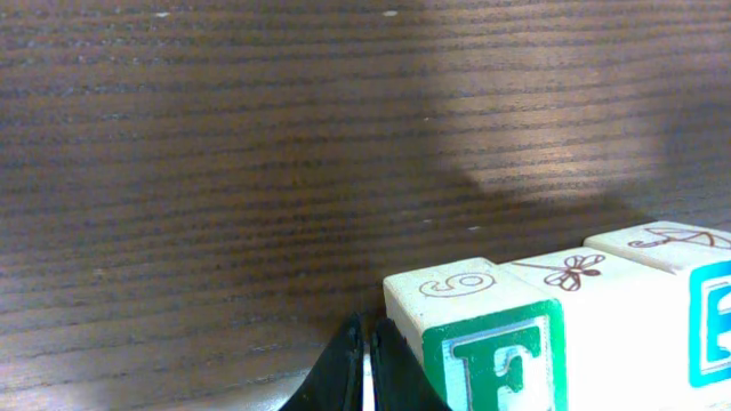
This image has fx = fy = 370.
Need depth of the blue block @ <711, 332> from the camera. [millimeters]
84 mm
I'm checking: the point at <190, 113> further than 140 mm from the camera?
no
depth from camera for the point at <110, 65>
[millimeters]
78 mm
